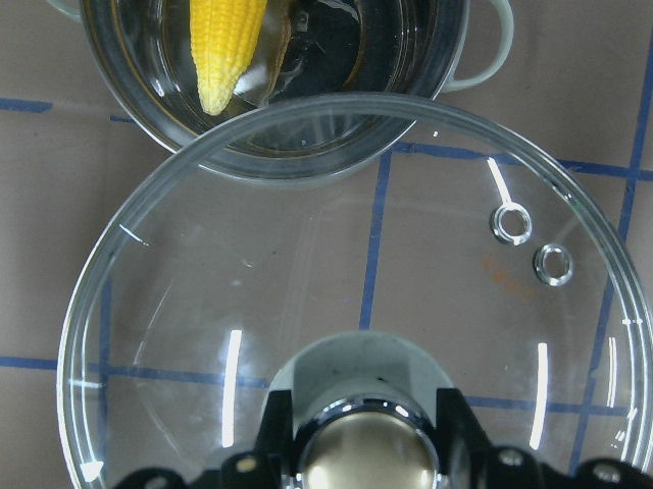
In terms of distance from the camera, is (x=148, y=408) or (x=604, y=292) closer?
(x=148, y=408)

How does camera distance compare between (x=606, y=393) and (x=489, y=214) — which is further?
(x=606, y=393)

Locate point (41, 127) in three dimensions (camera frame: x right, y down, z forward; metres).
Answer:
(-0.254, -0.104, 0.419)

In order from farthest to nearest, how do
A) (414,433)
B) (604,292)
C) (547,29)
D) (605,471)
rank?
(604,292) → (547,29) → (414,433) → (605,471)

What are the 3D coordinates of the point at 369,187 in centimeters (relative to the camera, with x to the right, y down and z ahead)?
(3.8, -5.2, 43.5)

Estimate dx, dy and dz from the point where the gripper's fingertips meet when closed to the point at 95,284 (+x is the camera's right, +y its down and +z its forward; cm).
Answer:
(-10.5, -4.2, 2.9)

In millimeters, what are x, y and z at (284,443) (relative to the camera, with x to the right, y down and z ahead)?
(-12, 54, 129)

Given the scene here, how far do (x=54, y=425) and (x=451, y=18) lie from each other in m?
0.49

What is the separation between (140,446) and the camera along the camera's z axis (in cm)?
38.7

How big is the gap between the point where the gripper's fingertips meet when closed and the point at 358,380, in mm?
20

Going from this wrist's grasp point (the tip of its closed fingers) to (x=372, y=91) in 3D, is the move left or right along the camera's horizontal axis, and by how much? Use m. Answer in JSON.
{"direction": "right", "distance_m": 0.024}

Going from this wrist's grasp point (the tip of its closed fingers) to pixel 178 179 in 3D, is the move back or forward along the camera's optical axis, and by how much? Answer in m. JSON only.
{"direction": "forward", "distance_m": 0.031}

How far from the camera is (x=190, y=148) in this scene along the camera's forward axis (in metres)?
0.19

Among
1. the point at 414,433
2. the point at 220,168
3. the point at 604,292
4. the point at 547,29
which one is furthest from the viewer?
the point at 604,292

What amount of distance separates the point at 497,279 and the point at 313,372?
13.40 inches

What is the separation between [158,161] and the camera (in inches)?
16.81

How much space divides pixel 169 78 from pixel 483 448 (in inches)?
13.20

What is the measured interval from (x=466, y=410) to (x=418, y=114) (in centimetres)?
11.2

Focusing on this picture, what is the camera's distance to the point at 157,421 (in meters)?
0.39

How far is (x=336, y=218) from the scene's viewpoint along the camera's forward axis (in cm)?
43.8

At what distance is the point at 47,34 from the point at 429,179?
14.14 inches

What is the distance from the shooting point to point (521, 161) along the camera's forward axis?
19.1 centimetres

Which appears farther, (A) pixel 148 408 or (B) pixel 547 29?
(B) pixel 547 29

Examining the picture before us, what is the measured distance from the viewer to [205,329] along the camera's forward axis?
0.42m

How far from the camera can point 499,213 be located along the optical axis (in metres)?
0.44

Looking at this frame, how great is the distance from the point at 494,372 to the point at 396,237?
0.543 feet

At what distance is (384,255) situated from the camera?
445 mm
